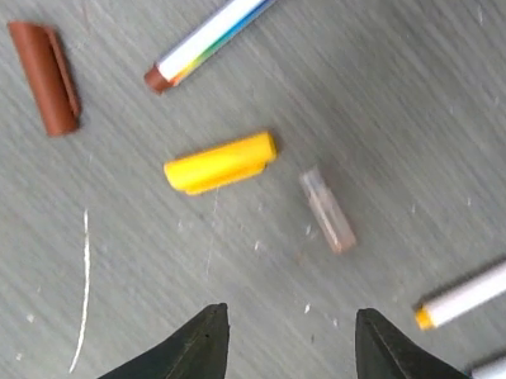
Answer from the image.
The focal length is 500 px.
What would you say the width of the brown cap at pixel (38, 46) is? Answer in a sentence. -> The width of the brown cap at pixel (38, 46) is 0.016 metres.
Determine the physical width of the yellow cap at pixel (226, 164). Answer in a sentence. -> Edge to edge, the yellow cap at pixel (226, 164) spans 0.015 metres.
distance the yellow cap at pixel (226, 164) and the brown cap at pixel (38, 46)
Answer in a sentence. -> From the yellow cap at pixel (226, 164) to the brown cap at pixel (38, 46) it is 0.080 metres.
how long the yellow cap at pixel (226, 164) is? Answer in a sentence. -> The object referred to as the yellow cap at pixel (226, 164) is roughly 0.042 metres long.
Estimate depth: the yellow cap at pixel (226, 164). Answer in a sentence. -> Relative to the camera, the yellow cap at pixel (226, 164) sits at a depth of 0.186 metres.
